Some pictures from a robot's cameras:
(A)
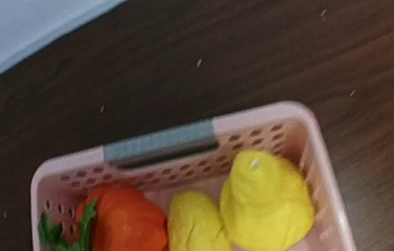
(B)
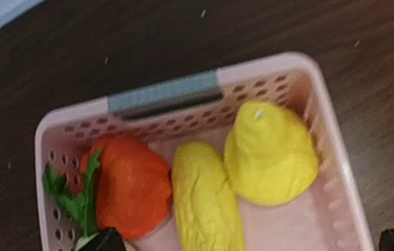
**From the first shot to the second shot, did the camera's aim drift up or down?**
down

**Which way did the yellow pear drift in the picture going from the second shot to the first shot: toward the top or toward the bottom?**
toward the bottom

